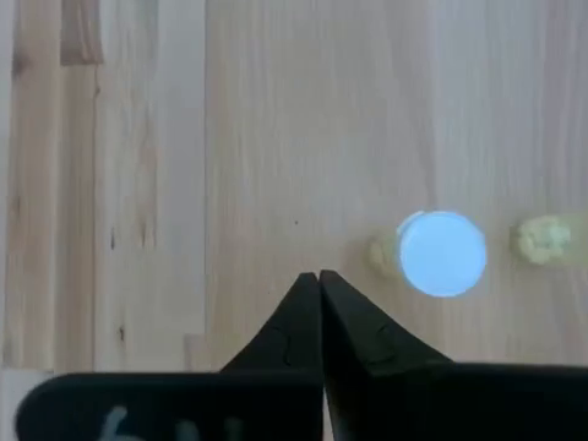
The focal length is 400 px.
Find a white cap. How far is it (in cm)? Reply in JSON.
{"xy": [442, 249], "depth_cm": 12.0}
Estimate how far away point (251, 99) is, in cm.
18.8
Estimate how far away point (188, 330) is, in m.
0.328
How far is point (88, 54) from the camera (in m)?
0.347
